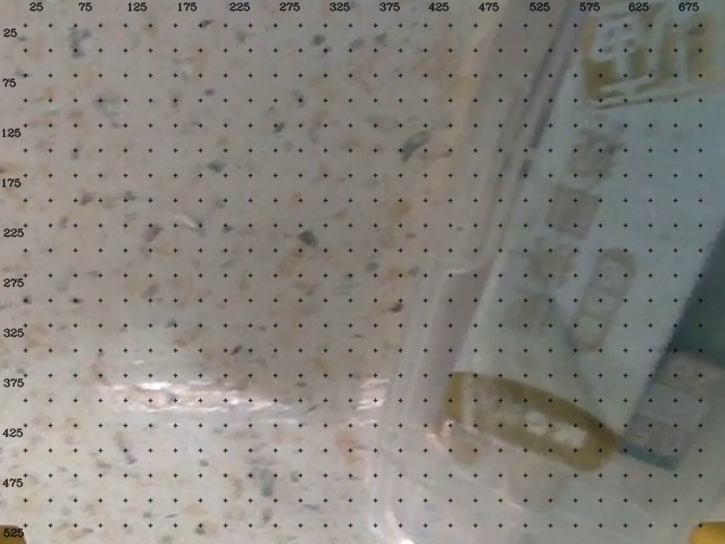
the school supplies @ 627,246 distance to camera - 9 cm
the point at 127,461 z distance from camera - 13 cm
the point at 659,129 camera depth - 8 cm
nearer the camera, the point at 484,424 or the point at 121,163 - The point at 484,424
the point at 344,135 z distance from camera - 11 cm
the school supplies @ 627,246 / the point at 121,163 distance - 8 cm
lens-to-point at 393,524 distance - 12 cm
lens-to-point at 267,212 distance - 11 cm
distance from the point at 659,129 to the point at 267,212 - 6 cm
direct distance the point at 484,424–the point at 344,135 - 5 cm
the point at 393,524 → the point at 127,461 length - 5 cm
